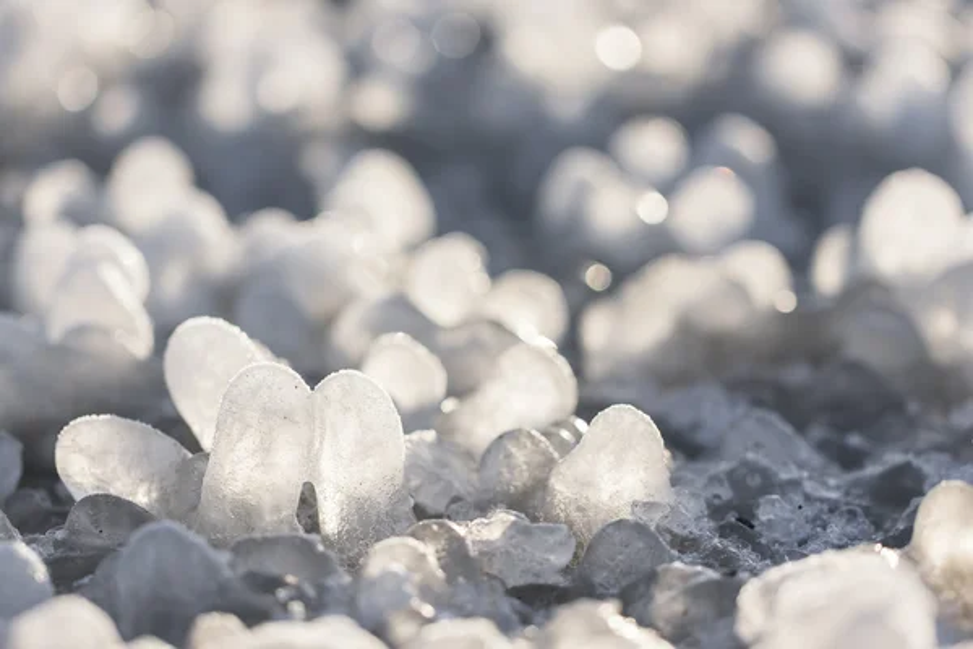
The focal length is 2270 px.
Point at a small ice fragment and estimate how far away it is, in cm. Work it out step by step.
Position in the image: (357, 463)
Edge pixels: (349, 370), (364, 554)
Apparent size = sqrt((364 - 349)^2 + (554 - 370)^2) = 185 px
True size ≈ 3.0 cm
Depth = focal length * true size / apparent size = 2270 * 3.0 / 185 = 36.8 cm
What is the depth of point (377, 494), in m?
0.375
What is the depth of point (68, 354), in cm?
45.0
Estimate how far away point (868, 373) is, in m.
0.488
